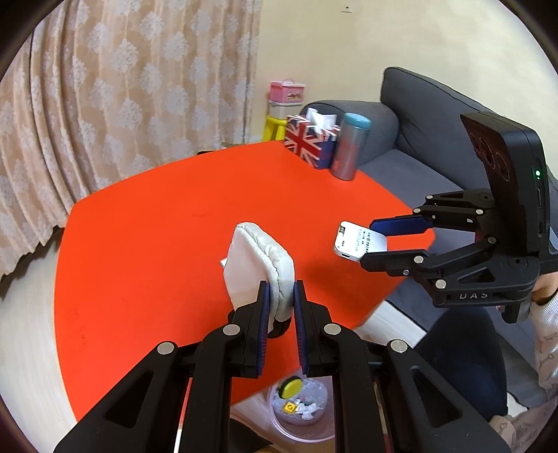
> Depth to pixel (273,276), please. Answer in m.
That's 0.116 meters.
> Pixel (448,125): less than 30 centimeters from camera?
no
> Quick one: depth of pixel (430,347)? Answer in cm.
29.2 centimeters, roughly.
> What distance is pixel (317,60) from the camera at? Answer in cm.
Around 115.4 centimeters.
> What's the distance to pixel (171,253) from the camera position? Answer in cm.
It's about 29.6 centimeters away.
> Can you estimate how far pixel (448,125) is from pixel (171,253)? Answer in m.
1.100 meters or so.
